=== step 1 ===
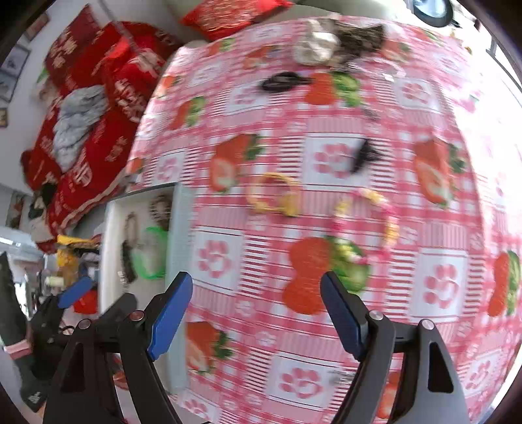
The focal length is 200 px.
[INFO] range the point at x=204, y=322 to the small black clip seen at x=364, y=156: 25.2cm
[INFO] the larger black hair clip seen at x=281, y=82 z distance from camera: 23.7cm
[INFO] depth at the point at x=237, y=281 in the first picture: 21.1cm
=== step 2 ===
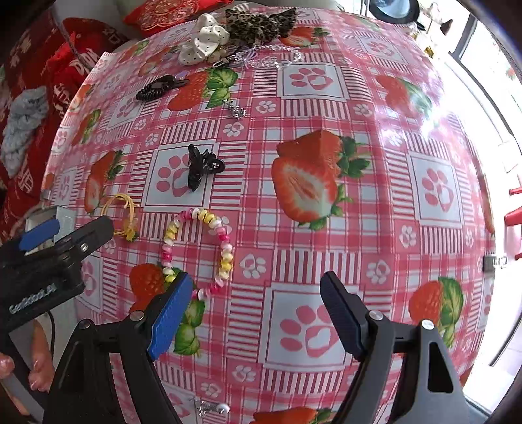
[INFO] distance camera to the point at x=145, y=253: 16.4cm
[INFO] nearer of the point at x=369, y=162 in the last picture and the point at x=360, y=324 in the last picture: The point at x=360, y=324 in the last picture
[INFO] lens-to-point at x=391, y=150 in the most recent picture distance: 14.4cm
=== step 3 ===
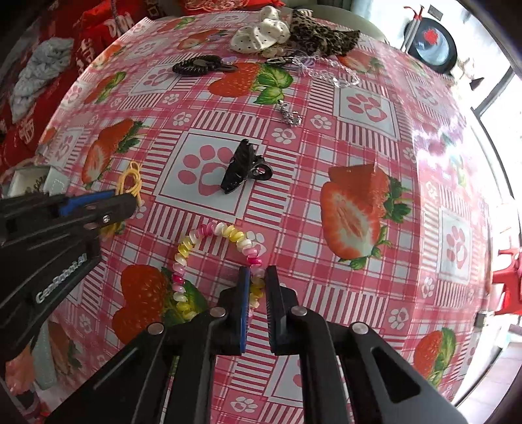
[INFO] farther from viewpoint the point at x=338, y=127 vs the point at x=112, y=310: The point at x=338, y=127
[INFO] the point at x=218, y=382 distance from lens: 10.9cm
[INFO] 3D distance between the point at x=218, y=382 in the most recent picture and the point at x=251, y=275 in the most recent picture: 8.6cm
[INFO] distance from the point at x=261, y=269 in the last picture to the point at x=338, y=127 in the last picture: 13.9cm
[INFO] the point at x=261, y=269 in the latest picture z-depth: 12.5cm
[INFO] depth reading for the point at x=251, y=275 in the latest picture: 12.5cm
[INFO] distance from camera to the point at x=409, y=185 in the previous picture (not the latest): 13.6cm
